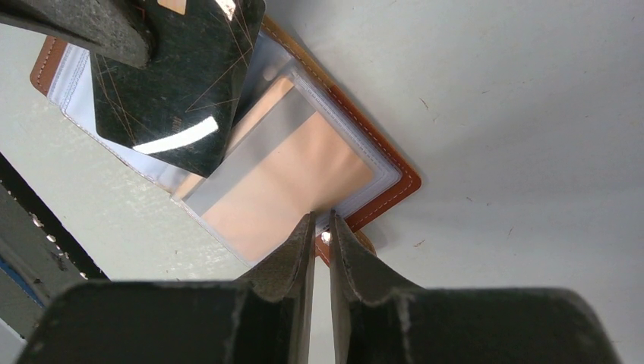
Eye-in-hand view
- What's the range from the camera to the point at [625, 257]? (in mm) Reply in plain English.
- Along the camera's viewing axis, the point at [625, 257] is 146 mm out.
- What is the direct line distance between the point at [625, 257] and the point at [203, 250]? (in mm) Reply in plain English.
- The actual distance between the point at [625, 257] and the point at [203, 250] is close to 212 mm.
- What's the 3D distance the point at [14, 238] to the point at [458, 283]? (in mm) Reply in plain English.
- Between the point at [14, 238] and the point at [458, 283], the distance is 283 mm.
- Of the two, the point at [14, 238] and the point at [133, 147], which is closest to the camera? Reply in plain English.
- In the comparison between the point at [14, 238] and the point at [133, 147], the closer to the camera is the point at [133, 147].
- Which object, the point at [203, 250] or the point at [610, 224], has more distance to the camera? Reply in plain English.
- Of the point at [203, 250] and the point at [610, 224], the one with the larger depth is the point at [203, 250].
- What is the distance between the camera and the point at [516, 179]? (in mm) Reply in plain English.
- The camera is separated from the point at [516, 179] by 137 mm.
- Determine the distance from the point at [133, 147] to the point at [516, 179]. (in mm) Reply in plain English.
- The direct distance between the point at [133, 147] and the point at [516, 179] works out to 164 mm.
